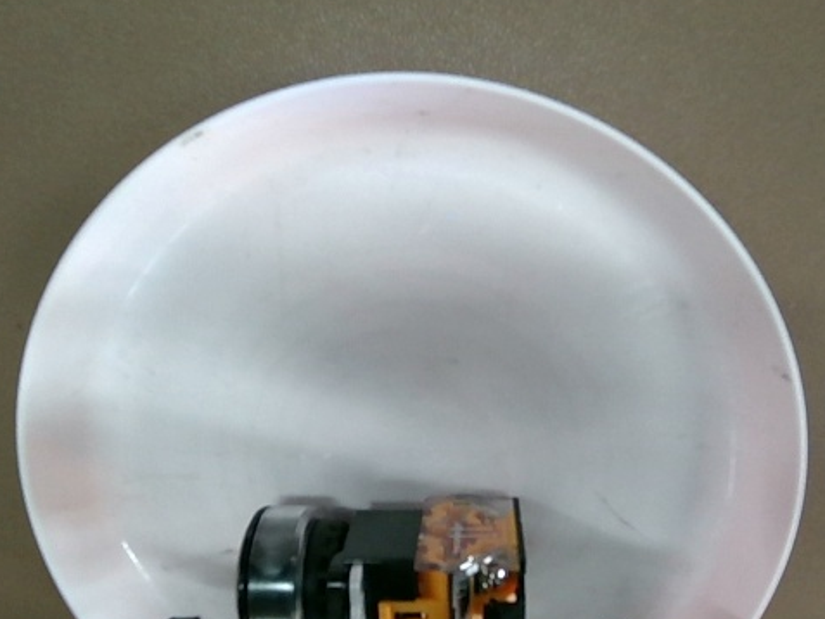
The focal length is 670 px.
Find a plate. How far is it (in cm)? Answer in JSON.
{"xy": [395, 287], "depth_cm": 16.0}
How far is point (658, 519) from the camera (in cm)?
17.6
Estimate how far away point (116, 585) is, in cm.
17.6
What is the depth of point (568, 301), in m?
0.160
